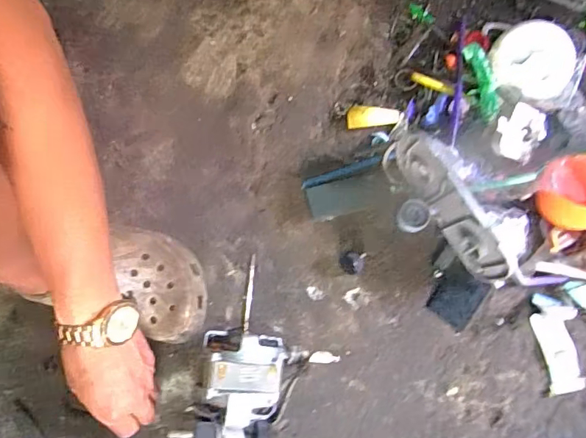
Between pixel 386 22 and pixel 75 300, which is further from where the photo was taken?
pixel 386 22

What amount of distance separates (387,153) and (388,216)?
2.94 inches

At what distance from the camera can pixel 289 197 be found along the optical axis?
582 mm

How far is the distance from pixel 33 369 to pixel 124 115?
32.0cm

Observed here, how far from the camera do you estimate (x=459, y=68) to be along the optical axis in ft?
1.922

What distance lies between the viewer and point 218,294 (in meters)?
0.555

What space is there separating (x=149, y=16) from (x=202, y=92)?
0.421ft

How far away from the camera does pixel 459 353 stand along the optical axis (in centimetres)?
53.3

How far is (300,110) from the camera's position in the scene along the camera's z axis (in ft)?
1.972

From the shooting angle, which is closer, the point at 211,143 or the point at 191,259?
the point at 191,259

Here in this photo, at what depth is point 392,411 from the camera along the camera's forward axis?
1.719 ft

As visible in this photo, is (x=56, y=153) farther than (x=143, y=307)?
No

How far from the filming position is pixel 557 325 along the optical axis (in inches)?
20.35

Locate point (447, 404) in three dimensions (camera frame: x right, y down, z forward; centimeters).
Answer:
(17.1, 20.6, 52.6)

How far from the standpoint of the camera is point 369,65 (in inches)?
23.96

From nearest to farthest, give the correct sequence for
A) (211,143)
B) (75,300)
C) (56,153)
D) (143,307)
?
(56,153) → (75,300) → (143,307) → (211,143)

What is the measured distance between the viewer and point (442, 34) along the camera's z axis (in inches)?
23.97

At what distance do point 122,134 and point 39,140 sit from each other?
11.29 inches

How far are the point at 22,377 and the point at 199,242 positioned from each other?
9.61 inches

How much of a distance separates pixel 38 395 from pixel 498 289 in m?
0.528

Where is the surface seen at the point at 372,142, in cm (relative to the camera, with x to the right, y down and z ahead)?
(9.7, -9.5, 58.2)

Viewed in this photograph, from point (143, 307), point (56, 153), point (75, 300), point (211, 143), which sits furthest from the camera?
point (211, 143)

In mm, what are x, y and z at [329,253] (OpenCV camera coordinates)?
(44, 41, 565)
